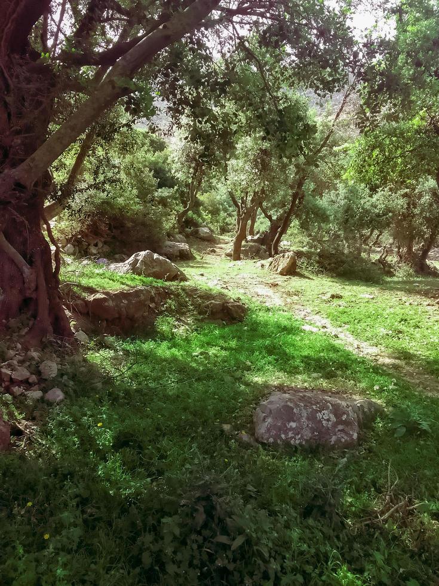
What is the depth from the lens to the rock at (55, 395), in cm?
454.7
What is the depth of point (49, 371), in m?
4.980
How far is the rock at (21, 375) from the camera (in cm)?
464.5
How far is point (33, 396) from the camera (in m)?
4.453
